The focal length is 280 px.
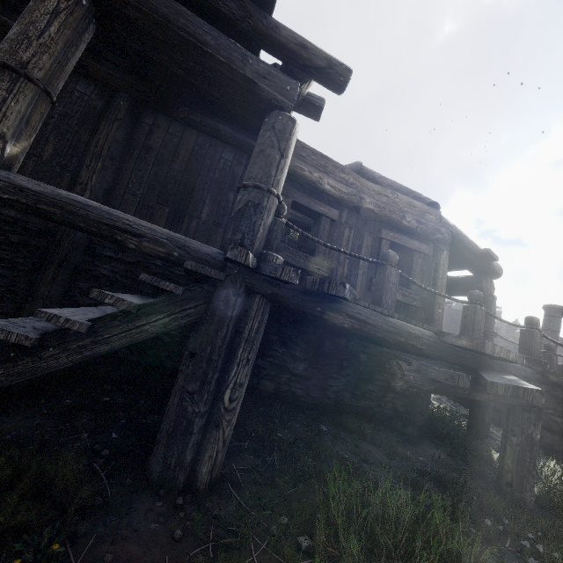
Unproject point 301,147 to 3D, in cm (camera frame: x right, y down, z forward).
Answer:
(40, -273, 574)

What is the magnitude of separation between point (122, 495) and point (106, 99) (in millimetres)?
5412

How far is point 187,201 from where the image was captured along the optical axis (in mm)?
4883

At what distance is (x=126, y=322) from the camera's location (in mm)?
2428

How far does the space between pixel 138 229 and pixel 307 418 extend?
3911 mm

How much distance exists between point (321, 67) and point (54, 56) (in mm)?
2611

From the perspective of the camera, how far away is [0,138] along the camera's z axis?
2.26 meters

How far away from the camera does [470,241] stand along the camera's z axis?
23.2 feet

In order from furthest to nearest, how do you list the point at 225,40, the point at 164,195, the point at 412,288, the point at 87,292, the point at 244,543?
1. the point at 412,288
2. the point at 164,195
3. the point at 87,292
4. the point at 225,40
5. the point at 244,543

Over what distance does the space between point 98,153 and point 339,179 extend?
4383mm

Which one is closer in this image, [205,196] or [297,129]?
[297,129]

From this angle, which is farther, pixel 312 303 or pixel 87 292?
pixel 87 292

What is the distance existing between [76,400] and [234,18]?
4.59 metres

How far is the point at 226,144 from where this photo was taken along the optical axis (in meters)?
5.22

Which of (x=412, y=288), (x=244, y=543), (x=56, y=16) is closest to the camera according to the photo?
(x=244, y=543)

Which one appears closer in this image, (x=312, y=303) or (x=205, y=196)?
(x=312, y=303)

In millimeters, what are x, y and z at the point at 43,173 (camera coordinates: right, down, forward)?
(-3546, -1606, 4195)

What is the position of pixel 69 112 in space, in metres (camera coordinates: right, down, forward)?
(-3.30, -2.63, 4.37)

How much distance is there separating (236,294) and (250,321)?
300 millimetres

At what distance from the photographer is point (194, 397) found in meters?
2.46

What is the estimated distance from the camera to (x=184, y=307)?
8.46 feet

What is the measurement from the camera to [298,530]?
2367mm

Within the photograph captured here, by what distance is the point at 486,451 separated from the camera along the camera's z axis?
5367 mm
